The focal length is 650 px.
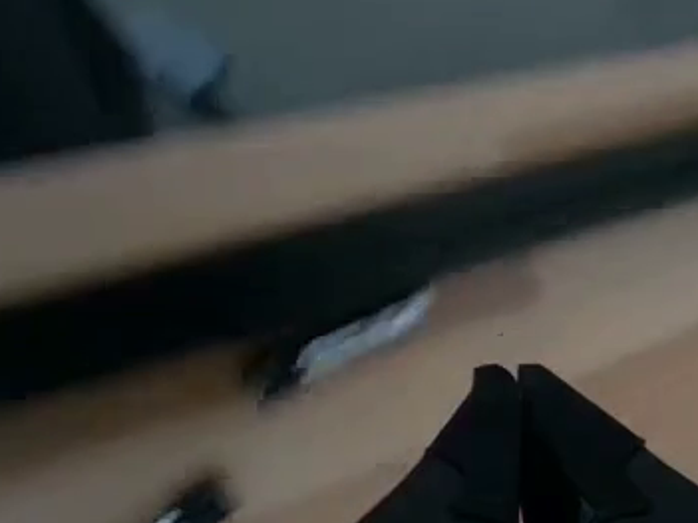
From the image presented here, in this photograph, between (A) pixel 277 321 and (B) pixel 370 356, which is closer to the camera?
(A) pixel 277 321

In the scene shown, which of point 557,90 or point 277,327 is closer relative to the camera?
point 277,327

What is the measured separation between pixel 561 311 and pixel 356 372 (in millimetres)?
58

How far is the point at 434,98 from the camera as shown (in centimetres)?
15.9

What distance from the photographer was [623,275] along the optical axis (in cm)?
17.2

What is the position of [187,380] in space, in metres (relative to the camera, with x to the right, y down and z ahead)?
(-0.034, 0.026, 0.145)

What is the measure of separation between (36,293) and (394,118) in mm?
85

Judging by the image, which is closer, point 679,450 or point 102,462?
point 102,462

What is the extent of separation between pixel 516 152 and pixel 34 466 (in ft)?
0.426

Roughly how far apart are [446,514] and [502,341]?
108 mm

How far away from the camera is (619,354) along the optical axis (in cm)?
17.2

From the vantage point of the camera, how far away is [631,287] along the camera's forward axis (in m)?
0.172

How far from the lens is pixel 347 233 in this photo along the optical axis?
0.447 feet

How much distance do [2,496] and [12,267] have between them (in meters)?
0.046

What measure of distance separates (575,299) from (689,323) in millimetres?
41

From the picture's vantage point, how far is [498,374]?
0.327 ft

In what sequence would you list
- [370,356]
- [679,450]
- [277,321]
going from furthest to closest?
[679,450] → [370,356] → [277,321]

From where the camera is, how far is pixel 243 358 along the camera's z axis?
0.148 metres

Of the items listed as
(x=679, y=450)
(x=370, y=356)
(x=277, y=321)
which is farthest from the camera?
(x=679, y=450)

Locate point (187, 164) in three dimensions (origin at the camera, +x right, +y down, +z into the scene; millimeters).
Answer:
(-34, -21, 146)

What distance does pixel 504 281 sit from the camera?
16.3cm

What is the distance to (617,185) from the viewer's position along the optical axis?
153mm

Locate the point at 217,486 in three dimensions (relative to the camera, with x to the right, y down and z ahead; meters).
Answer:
(-0.028, 0.050, 0.145)
